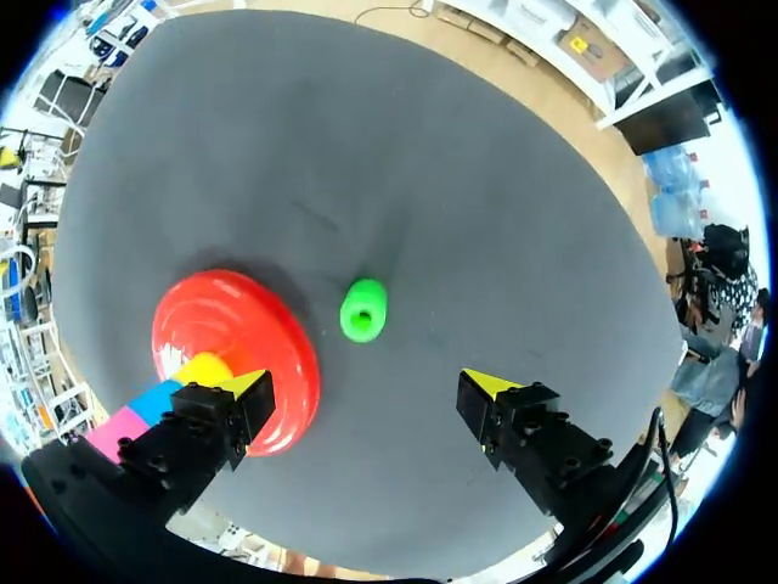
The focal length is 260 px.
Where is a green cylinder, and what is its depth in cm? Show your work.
Location: (362, 310)
Opposite edges: (340, 310), (385, 310)
Apparent size = 385 − 340 = 45 px
True size ≈ 2.3 cm
Distance = focal length × true size ÷ apparent size = 260 × 2.3 ÷ 45 = 13.3 cm
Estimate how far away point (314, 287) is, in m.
0.18
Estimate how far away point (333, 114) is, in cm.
16.5
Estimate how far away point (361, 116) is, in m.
0.17
